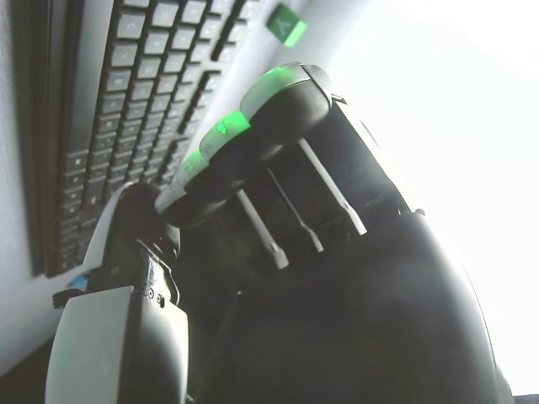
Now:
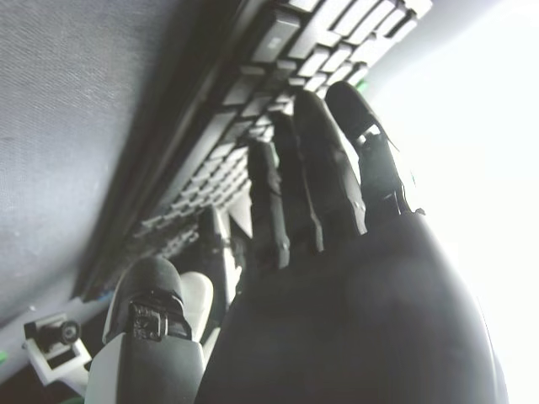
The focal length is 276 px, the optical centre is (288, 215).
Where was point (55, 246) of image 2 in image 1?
out of view
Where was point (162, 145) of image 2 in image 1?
[45, 36]
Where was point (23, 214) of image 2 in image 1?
out of view
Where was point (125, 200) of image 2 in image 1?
[39, 124]
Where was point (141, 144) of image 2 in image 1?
[30, 45]
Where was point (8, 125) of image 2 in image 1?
out of view
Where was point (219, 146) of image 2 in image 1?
[115, 48]
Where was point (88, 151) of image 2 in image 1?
out of view
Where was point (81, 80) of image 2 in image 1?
out of view
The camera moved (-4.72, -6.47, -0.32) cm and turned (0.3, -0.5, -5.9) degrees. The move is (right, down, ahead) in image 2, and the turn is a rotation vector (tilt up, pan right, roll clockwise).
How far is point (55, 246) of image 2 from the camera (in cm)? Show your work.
In image 1: out of view, so can't triangulate
Depth ≈ 18.1 cm
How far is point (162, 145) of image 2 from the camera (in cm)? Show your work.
In image 1: (45, 36)
Lens distortion: too large to triangulate
Depth ≈ 13.7 cm
